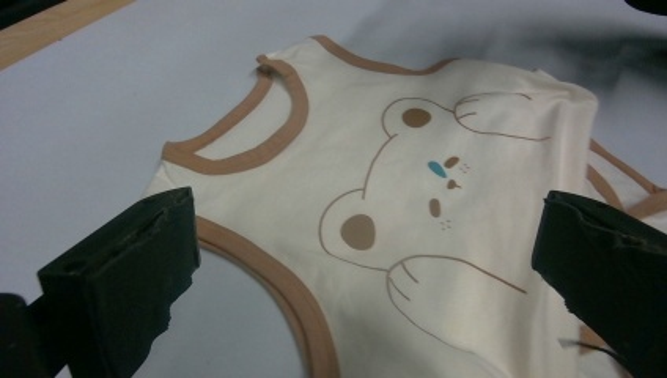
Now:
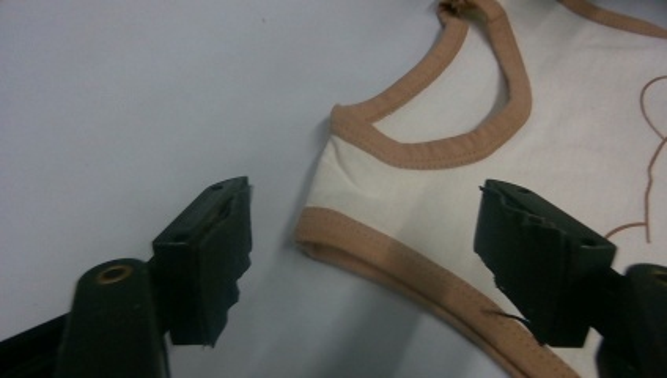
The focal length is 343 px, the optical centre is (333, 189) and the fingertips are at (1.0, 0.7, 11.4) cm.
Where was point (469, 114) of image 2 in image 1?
[263, 137]
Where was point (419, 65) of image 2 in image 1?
[232, 111]
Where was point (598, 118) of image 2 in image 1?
[350, 130]
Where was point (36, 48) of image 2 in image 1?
out of view
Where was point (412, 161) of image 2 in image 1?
[217, 170]
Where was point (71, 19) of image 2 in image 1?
out of view
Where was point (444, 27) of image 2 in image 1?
[257, 83]
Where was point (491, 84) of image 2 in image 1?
[284, 116]
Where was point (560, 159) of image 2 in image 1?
[317, 157]
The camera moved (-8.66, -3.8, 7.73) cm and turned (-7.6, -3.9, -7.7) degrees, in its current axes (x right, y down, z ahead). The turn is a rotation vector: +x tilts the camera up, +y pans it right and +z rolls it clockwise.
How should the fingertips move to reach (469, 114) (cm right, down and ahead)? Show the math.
In image 1: (263, 137)
Lens distortion: small
Corrected for the turn = (263, 137) rotated by (7.6, 3.9, 7.7) degrees = (296, 83)
Parallax in x = 296 − 469 = -173 px
Pixels from centre = 296 − 333 = -37 px
Depth = (focal length × move right − pixels from centre × move ahead) / parallax = (343 × (-8.66) − (-37) × 7.73) / (-173) = (-2970.38 − (-286.01)) / (-173) = -2684.37 / (-173) = 15.5 cm
Right of the camera = (x − centre x) × depth / focal length = (469 − 333) × 15.5 / 343 = 6.1 cm
Down from the camera = (y − centre y) × depth / focal length = (114 − 189) × 15.5 / 343 = -3.4 cm
From the fingertips = (right, down, depth) − fingertips = (6.1, -3.4, 15.5) − (1.0, 0.7, 11.4) = (5.1, -4.1, 4.1) cm
Between the fingers? no
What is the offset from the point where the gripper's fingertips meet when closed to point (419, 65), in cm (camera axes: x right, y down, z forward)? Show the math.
In image 1: (232, 111)
Lens distortion: small
Corrected for the turn = (232, 111) rotated by (7.6, 3.9, 7.7) degrees = (268, 51)
Parallax in x = 268 − 419 = -151 px
Pixels from centre = 268 − 333 = -65 px
Depth = (focal length × move right − pixels from centre × move ahead) / parallax = (343 × (-8.66) − (-65) × 7.73) / (-151) = (-2970.38 − (-502.45)) / (-151) = -2467.93 / (-151) = 16.3 cm
Right of the camera = (x − centre x) × depth / focal length = (419 − 333) × 16.3 / 343 = 4.1 cm
Down from the camera = (y − centre y) × depth / focal length = (65 − 189) × 16.3 / 343 = -5.9 cm
From the fingertips = (right, down, depth) − fingertips = (4.1, -5.9, 16.3) − (1.0, 0.7, 11.4) = (3.1, -6.6, 4.9) cm
Between the fingers? no
